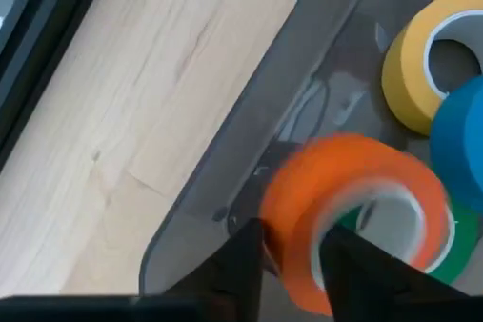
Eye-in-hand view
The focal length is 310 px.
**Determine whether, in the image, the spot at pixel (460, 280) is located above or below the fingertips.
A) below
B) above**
A

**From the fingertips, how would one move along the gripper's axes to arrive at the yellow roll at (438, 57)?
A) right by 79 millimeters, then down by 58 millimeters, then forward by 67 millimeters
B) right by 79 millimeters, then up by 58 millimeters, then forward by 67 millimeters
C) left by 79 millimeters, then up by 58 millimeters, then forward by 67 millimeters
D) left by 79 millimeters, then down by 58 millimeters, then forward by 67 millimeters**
B

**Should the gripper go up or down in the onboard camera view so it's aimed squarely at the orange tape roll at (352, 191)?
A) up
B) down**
A

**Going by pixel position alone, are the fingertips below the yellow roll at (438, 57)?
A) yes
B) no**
A

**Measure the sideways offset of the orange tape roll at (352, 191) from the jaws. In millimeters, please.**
Right by 18 millimeters.

